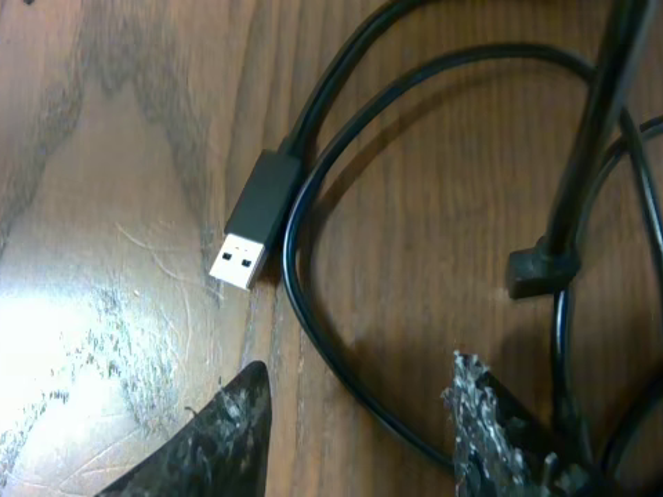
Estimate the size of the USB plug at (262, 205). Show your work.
Actual size ~ 3.9 cm
Endpoints: (232, 283), (282, 154)
Size in pixels = sqrt((282 - 232)**2 + (283 - 154)**2) = 138 px
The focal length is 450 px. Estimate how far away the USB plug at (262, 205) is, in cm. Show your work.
Depth = focal length * actual size / size in pixels = 450 * 3.9 / 138 = 12.7 cm
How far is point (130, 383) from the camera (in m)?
0.125
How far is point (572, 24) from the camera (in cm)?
14.4
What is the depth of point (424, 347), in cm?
12.8
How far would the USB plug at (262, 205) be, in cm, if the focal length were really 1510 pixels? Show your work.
Depth = focal length * actual size / size in pixels = 1510 * 3.9 / 138 = 42.7 cm
